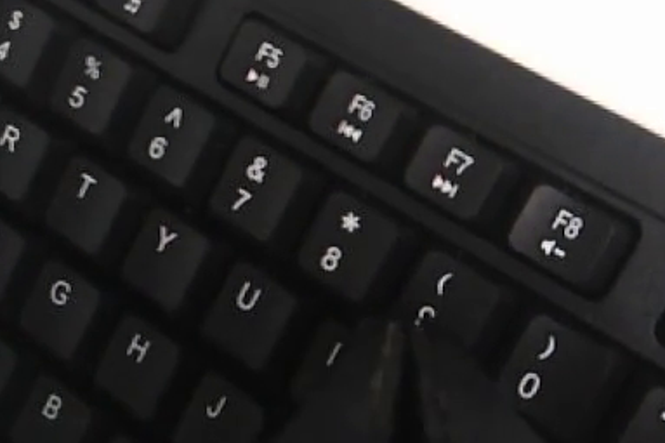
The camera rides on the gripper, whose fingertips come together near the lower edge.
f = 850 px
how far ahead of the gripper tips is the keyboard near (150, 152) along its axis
Approximately 4.7 cm.
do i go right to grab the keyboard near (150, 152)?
No
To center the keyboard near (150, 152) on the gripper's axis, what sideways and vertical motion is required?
Left by 4.5 cm and up by 2.5 cm.
